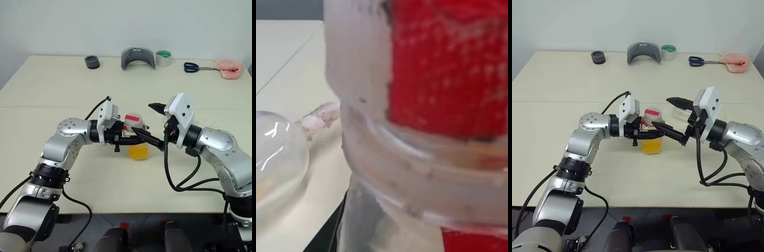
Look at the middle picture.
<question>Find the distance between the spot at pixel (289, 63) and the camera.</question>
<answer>Maybe 51.2 centimeters.</answer>
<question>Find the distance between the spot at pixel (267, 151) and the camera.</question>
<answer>Maybe 25.4 centimeters.</answer>
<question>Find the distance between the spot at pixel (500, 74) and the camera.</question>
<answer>Maybe 12.7 centimeters.</answer>
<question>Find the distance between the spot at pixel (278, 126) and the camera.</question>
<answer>Maybe 26.5 centimeters.</answer>
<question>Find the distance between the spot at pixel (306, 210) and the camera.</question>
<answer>Maybe 27.7 centimeters.</answer>
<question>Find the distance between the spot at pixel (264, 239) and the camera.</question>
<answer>Maybe 25.9 centimeters.</answer>
